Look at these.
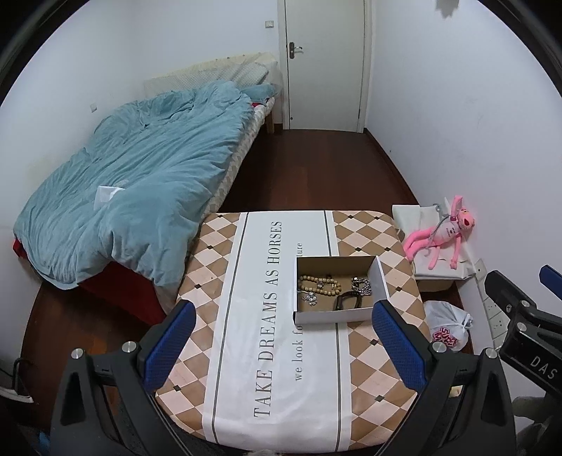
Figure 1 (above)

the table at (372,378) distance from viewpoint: 31.9 centimetres.
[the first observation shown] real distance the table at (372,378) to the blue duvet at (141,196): 65.3 centimetres.
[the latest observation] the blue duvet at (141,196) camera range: 44.8 centimetres.
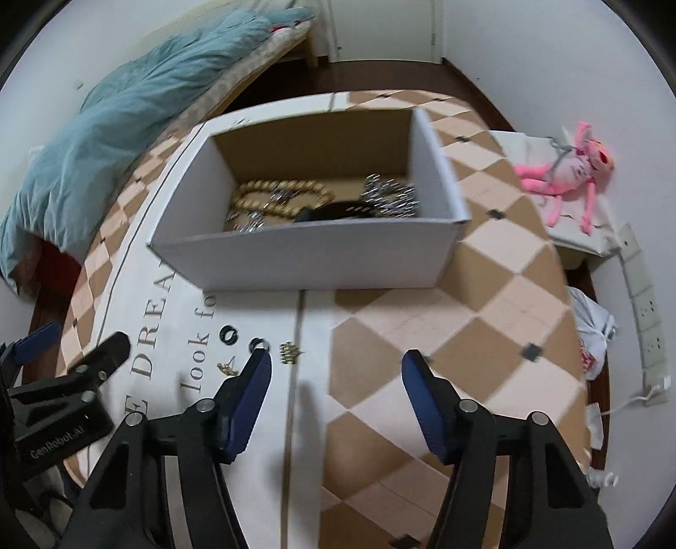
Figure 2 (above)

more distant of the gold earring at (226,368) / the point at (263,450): The gold earring at (226,368).
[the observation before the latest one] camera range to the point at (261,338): 39.1 centimetres.
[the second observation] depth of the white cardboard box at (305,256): 14.0 centimetres.
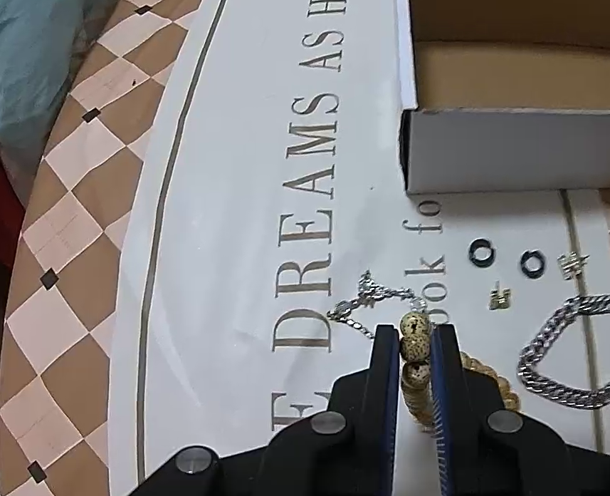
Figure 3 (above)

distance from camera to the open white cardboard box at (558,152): 16.9 centimetres.
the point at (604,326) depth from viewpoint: 17.4 centimetres.
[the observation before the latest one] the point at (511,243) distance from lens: 17.4 centimetres.
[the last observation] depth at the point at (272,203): 23.4 centimetres.
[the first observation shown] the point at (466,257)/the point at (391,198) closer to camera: The point at (466,257).
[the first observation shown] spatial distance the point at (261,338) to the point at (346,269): 23.4 centimetres.
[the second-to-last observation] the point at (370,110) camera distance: 16.3 centimetres.
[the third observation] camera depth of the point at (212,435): 19.6 centimetres.
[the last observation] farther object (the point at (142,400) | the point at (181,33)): The point at (181,33).
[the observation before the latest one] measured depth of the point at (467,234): 18.4 centimetres.
